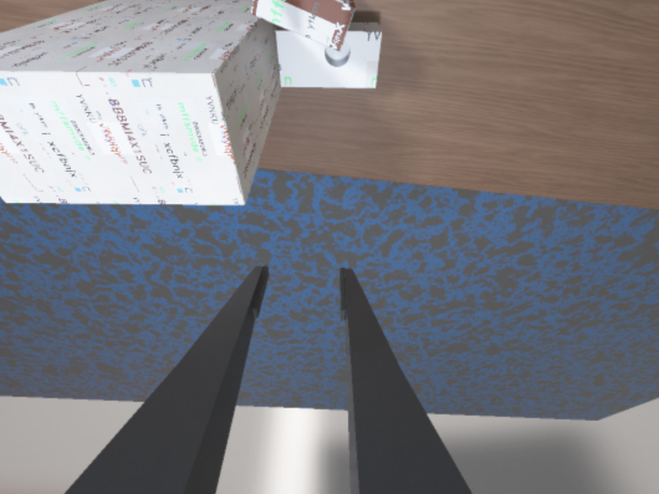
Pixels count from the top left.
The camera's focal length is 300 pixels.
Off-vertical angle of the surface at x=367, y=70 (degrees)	90
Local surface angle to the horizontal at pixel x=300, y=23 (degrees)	0
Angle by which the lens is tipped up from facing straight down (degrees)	48
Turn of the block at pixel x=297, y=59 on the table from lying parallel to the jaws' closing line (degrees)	0
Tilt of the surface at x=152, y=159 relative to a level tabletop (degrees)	0
